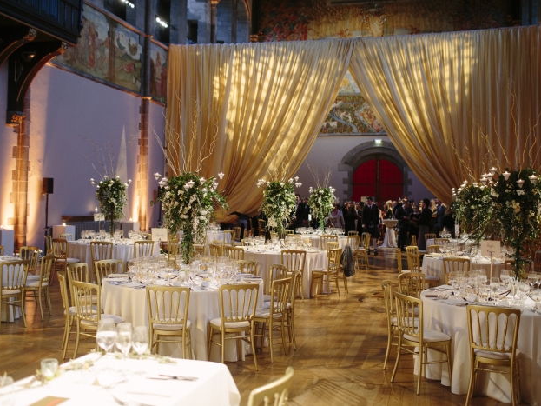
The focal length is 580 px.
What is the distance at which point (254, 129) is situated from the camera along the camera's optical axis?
15.8 metres

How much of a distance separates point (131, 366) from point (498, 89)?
528 inches

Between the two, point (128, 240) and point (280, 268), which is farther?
point (128, 240)

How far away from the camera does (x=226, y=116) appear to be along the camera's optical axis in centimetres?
1601

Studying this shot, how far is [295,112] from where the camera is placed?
1548 cm

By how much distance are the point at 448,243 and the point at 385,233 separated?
28.0 ft

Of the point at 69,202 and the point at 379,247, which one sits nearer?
the point at 69,202

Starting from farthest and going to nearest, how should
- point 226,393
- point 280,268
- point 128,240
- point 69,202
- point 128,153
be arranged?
point 128,153
point 69,202
point 128,240
point 280,268
point 226,393

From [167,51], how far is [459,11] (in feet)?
31.6

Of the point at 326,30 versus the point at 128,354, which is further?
the point at 326,30

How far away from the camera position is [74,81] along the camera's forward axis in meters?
12.6

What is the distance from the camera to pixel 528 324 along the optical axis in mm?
4697

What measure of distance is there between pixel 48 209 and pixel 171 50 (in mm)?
6669

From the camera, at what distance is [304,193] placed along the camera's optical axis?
904 inches

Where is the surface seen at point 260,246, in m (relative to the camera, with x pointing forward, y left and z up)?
(9.72, 0.17, -0.72)

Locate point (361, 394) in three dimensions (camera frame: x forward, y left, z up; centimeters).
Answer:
(489, -76, -160)

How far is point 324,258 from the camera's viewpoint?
376 inches

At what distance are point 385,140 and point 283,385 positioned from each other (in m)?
19.8

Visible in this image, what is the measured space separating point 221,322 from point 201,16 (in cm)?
1550

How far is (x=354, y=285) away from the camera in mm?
10747

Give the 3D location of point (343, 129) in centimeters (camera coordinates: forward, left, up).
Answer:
(2172, -271, 275)

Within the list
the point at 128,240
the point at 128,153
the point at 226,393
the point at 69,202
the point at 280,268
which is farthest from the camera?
the point at 128,153

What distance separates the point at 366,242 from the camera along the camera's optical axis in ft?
42.0
